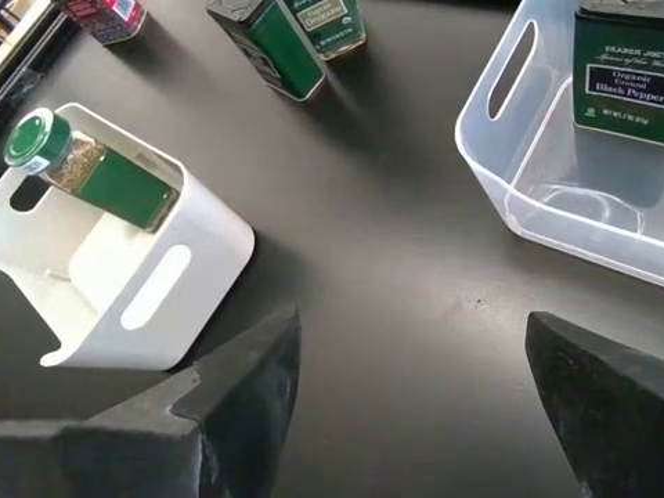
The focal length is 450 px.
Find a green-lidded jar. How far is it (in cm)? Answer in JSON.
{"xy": [53, 151], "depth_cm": 28.6}
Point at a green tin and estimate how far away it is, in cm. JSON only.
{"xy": [649, 42], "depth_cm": 19.2}
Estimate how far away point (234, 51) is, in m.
0.43
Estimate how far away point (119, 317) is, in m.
0.25
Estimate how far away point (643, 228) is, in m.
0.23
